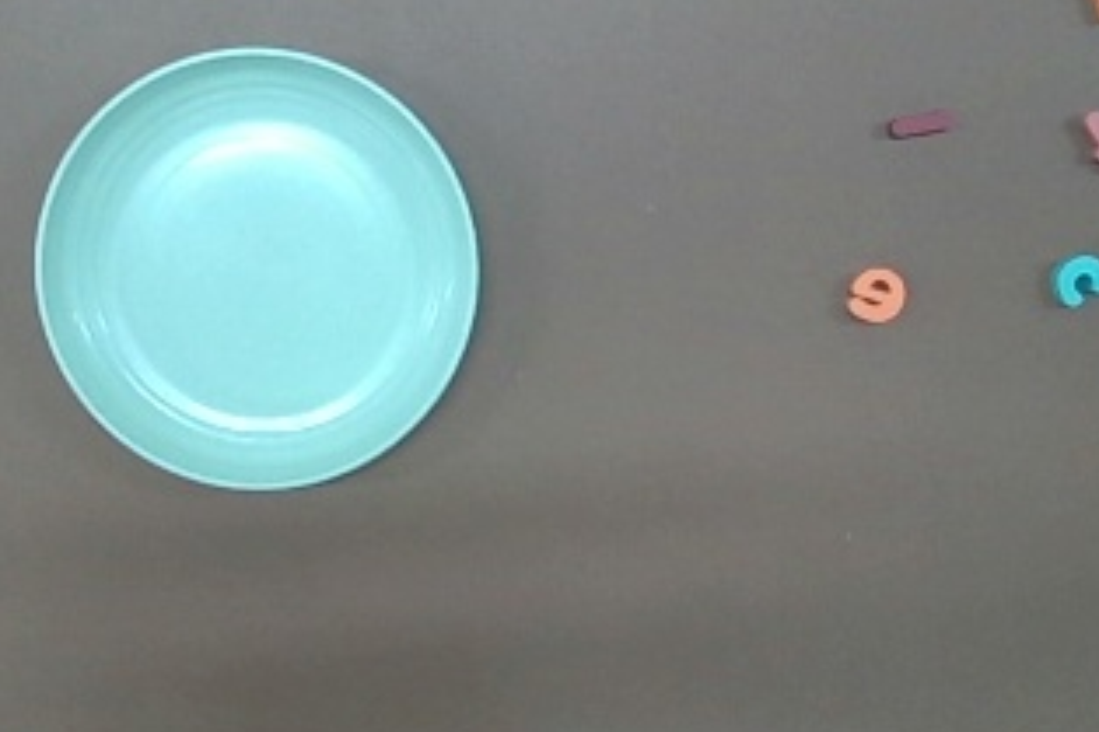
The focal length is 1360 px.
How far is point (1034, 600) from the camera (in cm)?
65.9
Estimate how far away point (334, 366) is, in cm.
62.8
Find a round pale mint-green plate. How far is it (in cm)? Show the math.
Pixel: (253, 253)
Edge pixels: (36, 269), (477, 269)
Span in pixels = 477 − 36 = 441 px
True span ≈ 19.7 cm
Depth = focal length × true span ÷ span in pixels = 1360 × 19.7 ÷ 441 = 60.8 cm
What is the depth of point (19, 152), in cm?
62.0
